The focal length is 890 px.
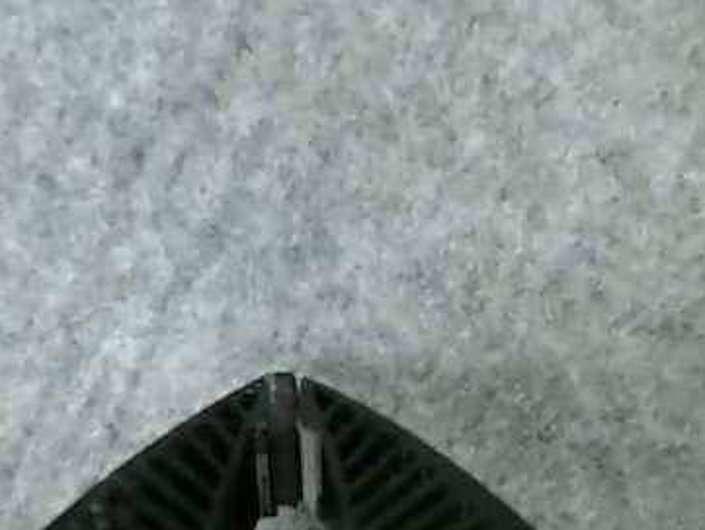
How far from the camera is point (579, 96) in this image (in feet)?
0.423

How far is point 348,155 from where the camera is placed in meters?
0.128

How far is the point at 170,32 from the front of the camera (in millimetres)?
127

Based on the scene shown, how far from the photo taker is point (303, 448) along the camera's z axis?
0.385 feet

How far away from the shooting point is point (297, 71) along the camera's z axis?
0.419 ft

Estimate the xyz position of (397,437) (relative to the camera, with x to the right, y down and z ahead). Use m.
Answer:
(0.006, 0.022, 0.112)

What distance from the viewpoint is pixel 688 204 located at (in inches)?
5.10

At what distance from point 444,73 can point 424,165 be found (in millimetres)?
13

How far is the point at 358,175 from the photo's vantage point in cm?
12.9

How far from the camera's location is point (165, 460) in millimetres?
107

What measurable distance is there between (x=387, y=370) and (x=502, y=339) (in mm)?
17

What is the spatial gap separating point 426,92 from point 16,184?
0.061 meters

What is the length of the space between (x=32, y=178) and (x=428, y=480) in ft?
0.233

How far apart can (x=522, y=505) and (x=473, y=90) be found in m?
0.061

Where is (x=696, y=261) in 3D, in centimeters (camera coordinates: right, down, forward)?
(5.0, -0.1, 13.0)

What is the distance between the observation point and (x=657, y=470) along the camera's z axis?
0.131 m

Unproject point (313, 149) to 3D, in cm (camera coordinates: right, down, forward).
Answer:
(-0.6, -1.7, 12.8)

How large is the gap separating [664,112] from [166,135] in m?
0.072
